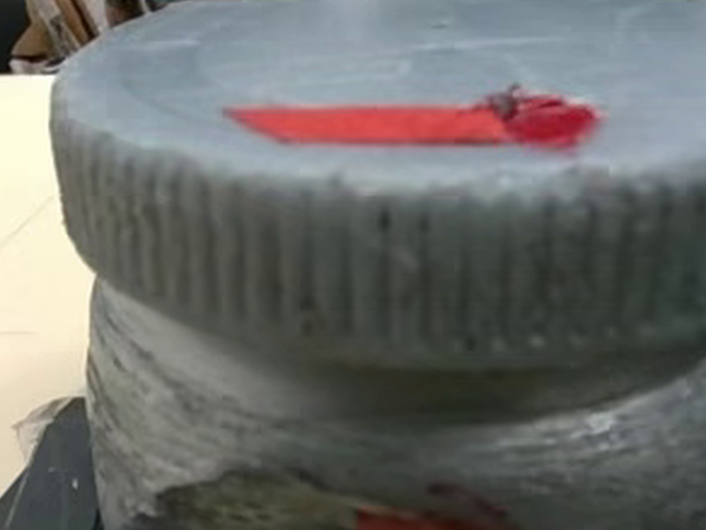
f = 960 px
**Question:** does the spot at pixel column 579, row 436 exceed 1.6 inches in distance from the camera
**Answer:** Yes

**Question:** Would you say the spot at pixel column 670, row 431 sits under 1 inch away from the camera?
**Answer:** No

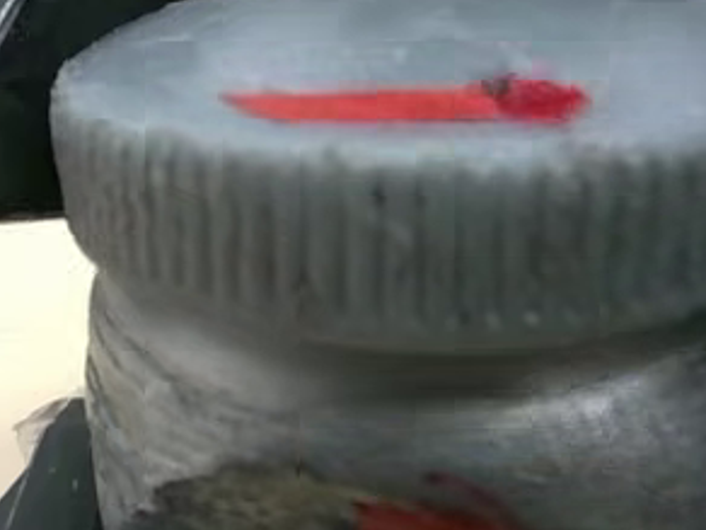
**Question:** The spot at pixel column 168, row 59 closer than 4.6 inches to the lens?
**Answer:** Yes

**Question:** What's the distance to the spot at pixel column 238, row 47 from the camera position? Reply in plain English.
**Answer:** Maybe 2.5 inches.

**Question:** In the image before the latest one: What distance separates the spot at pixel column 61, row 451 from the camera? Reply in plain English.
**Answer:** It's roughly 2.9 inches from the lens.

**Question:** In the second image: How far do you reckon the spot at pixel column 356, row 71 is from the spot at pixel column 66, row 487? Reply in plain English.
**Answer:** approx 1.5 inches

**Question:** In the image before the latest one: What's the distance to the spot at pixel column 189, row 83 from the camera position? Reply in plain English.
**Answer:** Depth: 2.4 inches.

